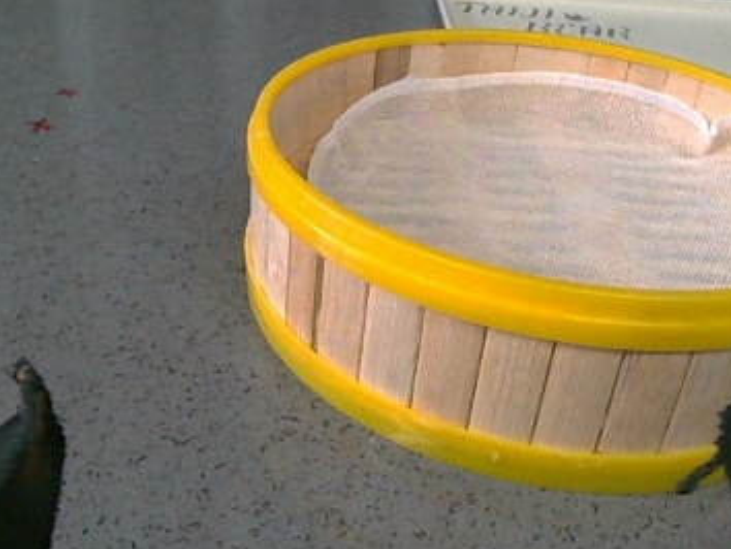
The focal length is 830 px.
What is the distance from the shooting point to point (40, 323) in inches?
11.07

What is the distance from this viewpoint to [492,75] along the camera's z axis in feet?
1.27

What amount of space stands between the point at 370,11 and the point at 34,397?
24.04 inches

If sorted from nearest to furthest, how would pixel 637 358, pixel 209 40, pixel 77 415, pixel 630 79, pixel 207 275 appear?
pixel 637 358 → pixel 77 415 → pixel 207 275 → pixel 630 79 → pixel 209 40

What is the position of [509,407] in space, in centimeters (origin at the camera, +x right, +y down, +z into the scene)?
(3.9, 3.6, 22.7)

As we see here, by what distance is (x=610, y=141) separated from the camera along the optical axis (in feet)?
1.24

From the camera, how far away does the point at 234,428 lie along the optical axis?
24.7 cm

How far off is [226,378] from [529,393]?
0.10m

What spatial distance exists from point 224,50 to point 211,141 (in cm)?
15.3

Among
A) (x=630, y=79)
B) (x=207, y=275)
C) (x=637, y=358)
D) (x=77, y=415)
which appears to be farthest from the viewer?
(x=630, y=79)

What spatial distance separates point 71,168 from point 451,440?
9.38 inches

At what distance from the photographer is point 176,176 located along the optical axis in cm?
38.2

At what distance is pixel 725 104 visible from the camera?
1.154ft

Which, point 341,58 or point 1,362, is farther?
point 341,58

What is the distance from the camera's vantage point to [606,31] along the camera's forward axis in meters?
0.65

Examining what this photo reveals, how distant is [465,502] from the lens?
232mm

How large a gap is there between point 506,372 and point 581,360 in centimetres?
1.9

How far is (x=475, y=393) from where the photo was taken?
22.7cm

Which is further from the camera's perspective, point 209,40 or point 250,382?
point 209,40

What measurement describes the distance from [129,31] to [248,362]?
1.240 ft

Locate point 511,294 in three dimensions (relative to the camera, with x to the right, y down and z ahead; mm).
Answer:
(36, 5, 210)

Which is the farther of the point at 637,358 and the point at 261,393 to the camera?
the point at 261,393

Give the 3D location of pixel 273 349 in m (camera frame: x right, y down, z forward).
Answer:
(-0.031, 0.025, 0.280)
